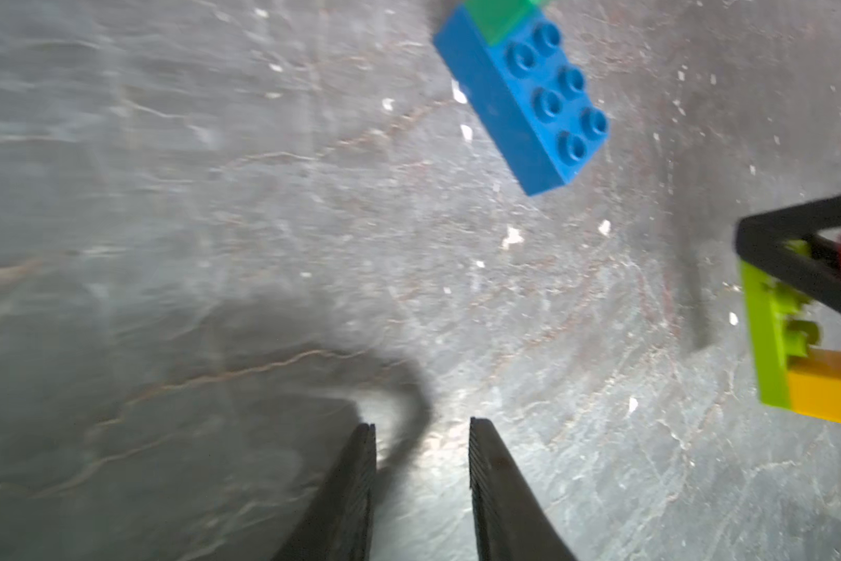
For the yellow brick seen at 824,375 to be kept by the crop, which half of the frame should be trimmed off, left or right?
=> left
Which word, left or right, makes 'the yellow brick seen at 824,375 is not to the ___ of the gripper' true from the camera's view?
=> left
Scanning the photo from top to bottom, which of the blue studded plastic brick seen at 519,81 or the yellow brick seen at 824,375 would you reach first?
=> the blue studded plastic brick
